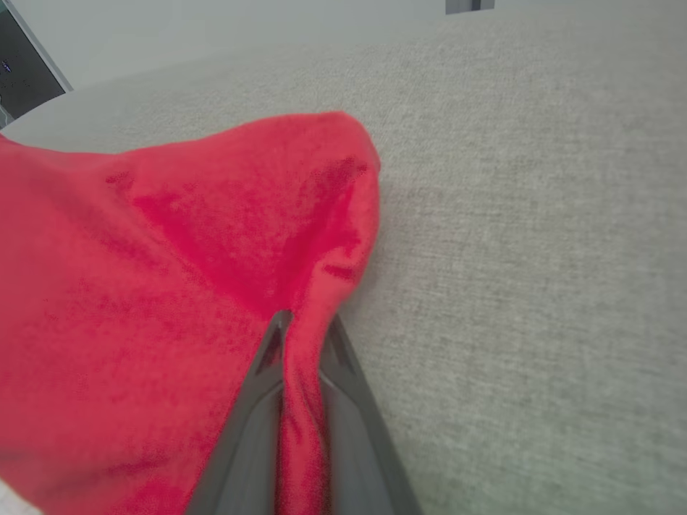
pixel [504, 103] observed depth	6.1 inches
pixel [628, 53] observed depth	6.4 inches
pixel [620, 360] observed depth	3.2 inches
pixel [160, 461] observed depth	3.1 inches
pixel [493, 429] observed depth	3.1 inches
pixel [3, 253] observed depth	4.4 inches
